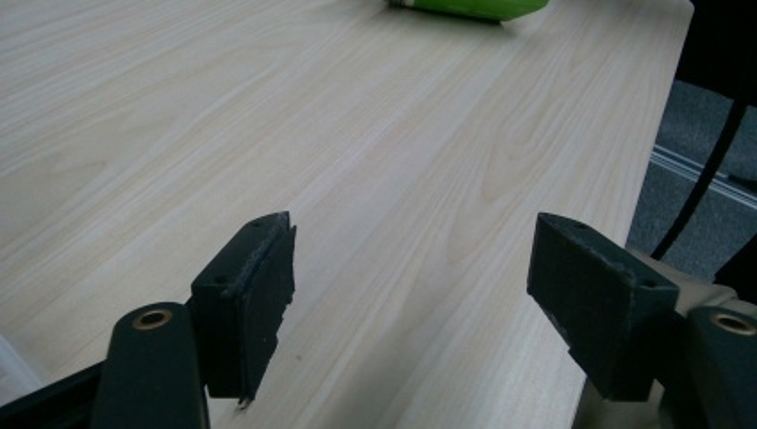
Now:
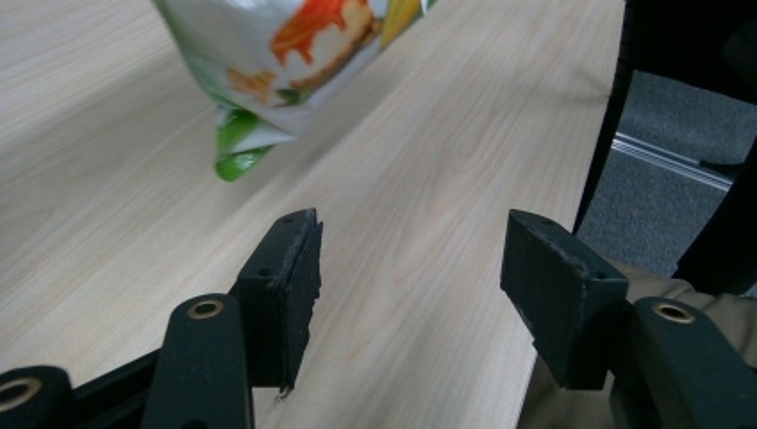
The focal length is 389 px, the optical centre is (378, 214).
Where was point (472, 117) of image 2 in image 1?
[527, 103]
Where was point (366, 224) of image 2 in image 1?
[420, 202]
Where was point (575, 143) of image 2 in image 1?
[633, 138]
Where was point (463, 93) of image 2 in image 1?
[517, 79]
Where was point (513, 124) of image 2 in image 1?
[569, 114]
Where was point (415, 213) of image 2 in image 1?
[469, 195]
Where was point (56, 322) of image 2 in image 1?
[109, 274]
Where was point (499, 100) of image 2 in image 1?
[554, 89]
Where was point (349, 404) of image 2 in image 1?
[403, 381]
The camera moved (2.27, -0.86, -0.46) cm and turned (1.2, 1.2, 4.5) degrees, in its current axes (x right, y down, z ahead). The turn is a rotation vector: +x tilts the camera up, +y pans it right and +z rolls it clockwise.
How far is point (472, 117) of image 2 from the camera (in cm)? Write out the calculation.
Same point in image 1: (527, 103)
Lens distortion: small
With the camera's turn undone = (527, 103) rotated by (-1.2, -1.2, -4.5) degrees = (508, 102)
Parallax in x = 508 - 472 = 36 px
Pixels from centre = 508 - 378 = 130 px
Depth = (focal length * move right - pixels from centre * move ahead) / parallax = (389 * 2.27 - 130 * (-0.46)) / 36 = (883.03 - (-59.8)) / 36 = 942.83 / 36 = 26.2 cm
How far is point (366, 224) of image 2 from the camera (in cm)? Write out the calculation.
Same point in image 1: (420, 202)
Lens distortion: small
With the camera's turn undone = (420, 202) rotated by (-1.2, -1.2, -4.5) degrees = (411, 207)
Parallax in x = 411 - 366 = 45 px
Pixels from centre = 411 - 378 = 33 px
Depth = (focal length * move right - pixels from centre * move ahead) / parallax = (389 * 2.27 - 33 * (-0.46)) / 45 = (883.03 - (-15.18)) / 45 = 898.21 / 45 = 20.0 cm
